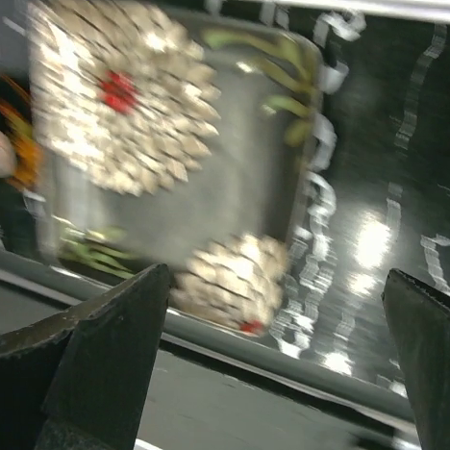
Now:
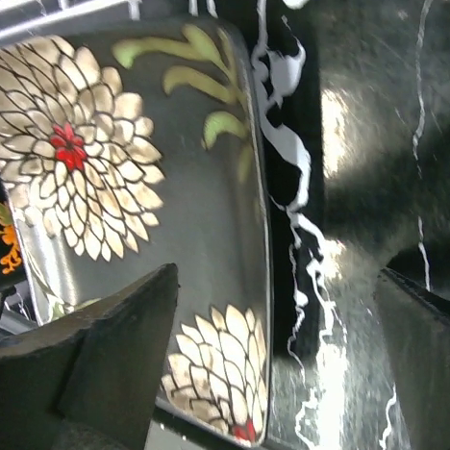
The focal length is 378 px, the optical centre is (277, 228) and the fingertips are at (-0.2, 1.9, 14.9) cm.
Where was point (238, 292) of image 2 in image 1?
[261, 225]
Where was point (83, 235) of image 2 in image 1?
[114, 171]
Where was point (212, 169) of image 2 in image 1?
[264, 133]
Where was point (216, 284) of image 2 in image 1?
[238, 217]
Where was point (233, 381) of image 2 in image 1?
[244, 293]
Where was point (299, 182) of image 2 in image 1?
[322, 152]
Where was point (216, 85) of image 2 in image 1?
[289, 78]
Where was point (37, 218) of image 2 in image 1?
[65, 149]
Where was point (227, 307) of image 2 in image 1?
[246, 236]
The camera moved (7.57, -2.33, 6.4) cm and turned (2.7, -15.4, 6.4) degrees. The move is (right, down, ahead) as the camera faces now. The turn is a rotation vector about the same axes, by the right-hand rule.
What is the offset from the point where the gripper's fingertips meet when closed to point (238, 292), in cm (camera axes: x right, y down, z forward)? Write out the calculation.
Match in image 1: (261, 225)
Lens distortion: small
With the camera's turn undone = (261, 225) rotated by (-2.7, 15.4, -6.4) degrees = (365, 239)
Parallax in x = 365 - 238 = 127 px
Pixels from centre = 365 - 277 = 88 px
Depth = (focal length * move right - pixels from centre * move ahead) / parallax = (378 * 7.57 - 88 * 6.4) / 127 = (2861.46 - 563.2) / 127 = 2298.26 / 127 = 18.1 cm
Right of the camera = (x - centre x) * depth / focal length = (238 - 277) * 18.1 / 378 = -1.9 cm
Down from the camera = (y - centre y) * depth / focal length = (292 - 228) * 18.1 / 378 = 3.1 cm
Offset = (right, down, depth) - fingertips = (-1.9, 3.1, 18.1) - (-0.2, 1.9, 14.9) = (-1.7, 1.2, 3.2) cm
Would the fingertips close on that exact spot? no
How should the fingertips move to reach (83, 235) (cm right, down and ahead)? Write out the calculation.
Match in image 1: (114, 171)
Lens distortion: small
With the camera's turn undone = (114, 171) rotated by (-2.7, 15.4, -6.4) degrees = (221, 204)
Parallax in x = 221 - 83 = 138 px
Pixels from centre = 221 - 277 = -56 px
Depth = (focal length * move right - pixels from centre * move ahead) / parallax = (378 * 7.57 - (-56) * 6.4) / 138 = (2861.46 - (-358.4)) / 138 = 3219.86 / 138 = 23.3 cm
Right of the camera = (x - centre x) * depth / focal length = (83 - 277) * 23.3 / 378 = -12.0 cm
Down from the camera = (y - centre y) * depth / focal length = (235 - 228) * 23.3 / 378 = 0.4 cm
Offset = (right, down, depth) - fingertips = (-12.0, 0.4, 23.3) - (-0.2, 1.9, 14.9) = (-11.8, -1.5, 8.4) cm
Would the fingertips close on that exact spot? no
